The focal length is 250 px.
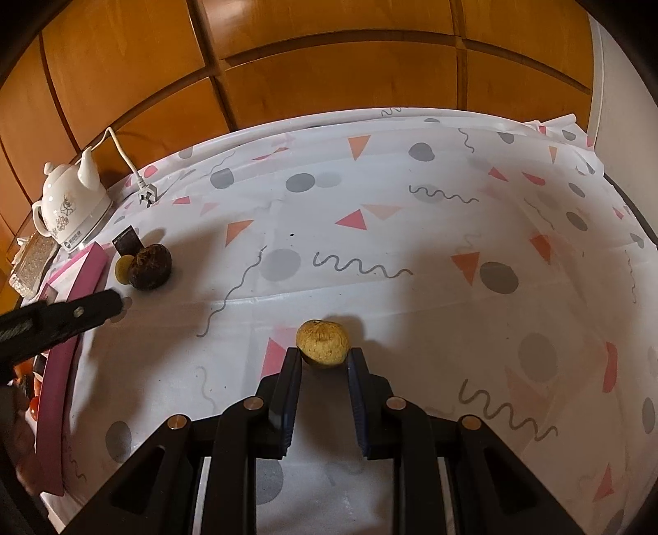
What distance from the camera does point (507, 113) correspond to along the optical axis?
28.6 cm

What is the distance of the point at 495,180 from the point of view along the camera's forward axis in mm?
209

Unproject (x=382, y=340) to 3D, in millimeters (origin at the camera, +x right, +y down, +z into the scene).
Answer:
(32, 30, 134)

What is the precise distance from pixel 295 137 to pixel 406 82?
0.663ft

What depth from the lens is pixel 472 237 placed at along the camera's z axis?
0.555 feet

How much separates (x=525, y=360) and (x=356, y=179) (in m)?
0.22

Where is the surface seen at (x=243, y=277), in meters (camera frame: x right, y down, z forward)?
(-0.059, -0.007, 0.180)

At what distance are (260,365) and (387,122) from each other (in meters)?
0.36

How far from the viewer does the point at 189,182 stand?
0.31 m

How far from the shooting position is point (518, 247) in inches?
6.10

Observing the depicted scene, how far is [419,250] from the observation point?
0.556 feet

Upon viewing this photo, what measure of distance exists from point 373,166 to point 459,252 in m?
0.14

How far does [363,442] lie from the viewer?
6.9cm

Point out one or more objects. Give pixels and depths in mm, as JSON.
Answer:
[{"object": "small tan round fruit", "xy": [324, 343], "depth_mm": 115}]

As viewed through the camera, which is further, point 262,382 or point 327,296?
point 327,296

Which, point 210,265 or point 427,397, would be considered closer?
point 427,397

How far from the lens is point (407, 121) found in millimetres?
310

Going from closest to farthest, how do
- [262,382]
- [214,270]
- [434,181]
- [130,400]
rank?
[262,382]
[130,400]
[214,270]
[434,181]
